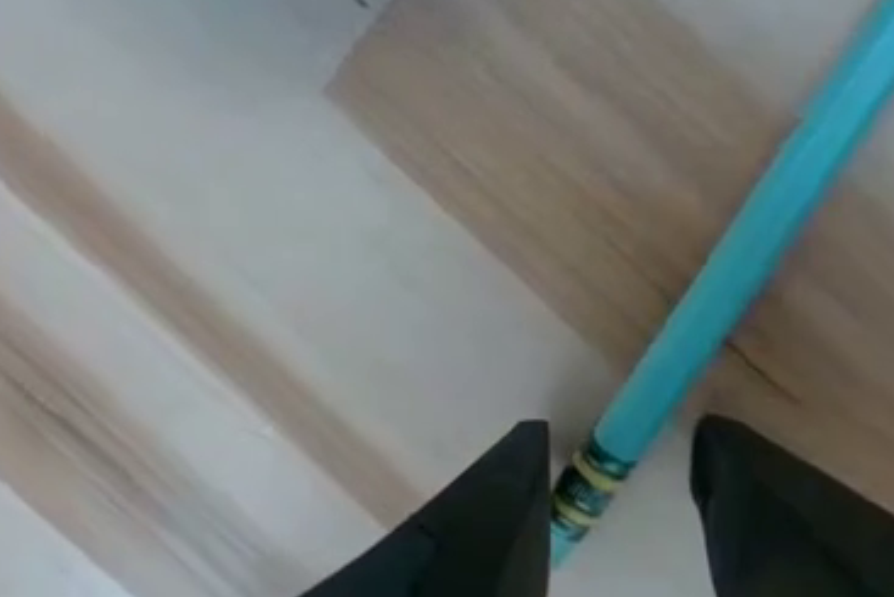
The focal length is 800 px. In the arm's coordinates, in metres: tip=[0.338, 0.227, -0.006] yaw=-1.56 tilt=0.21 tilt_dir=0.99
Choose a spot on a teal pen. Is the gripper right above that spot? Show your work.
Teal pen: at (795, 169)
Going straight down, the gripper lands at: (633, 453)
Offset right in the picture ≈ 0.018 m
Offset up in the picture ≈ 0.039 m
Picture right, in the arm's axes = (cos(yaw), sin(yaw)) = (cos(-1.56), sin(-1.56)) = (0.011, -1.000)
Picture up, in the arm's axes = (-sin(yaw), cos(yaw)) = (1.000, 0.011)
Move = offset right × picture right + offset up × picture up = 0.018 × (0.011, -1.000) + 0.039 × (1.000, 0.011) = (0.039, -0.018) m
New position = tip + move = (0.338, 0.227) + (0.039, -0.018) = (0.377, 0.209) m
Distance to move = √(0.039² + (-0.018)²) = 0.043 m
Lined up (within 0.02 m)? 0.043 ≥ 0.02, so no
